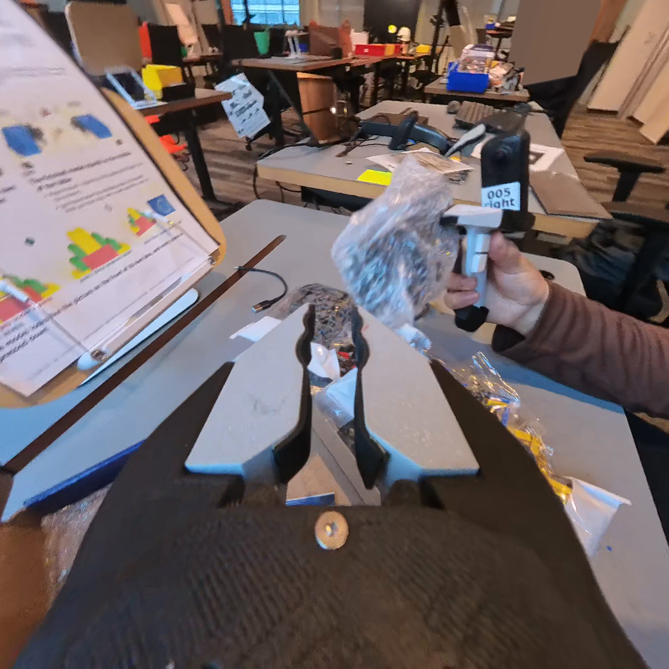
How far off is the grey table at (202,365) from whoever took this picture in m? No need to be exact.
approximately 0.37 m
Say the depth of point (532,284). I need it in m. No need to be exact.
approximately 0.30 m
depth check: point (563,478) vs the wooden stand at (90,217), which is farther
the wooden stand at (90,217)
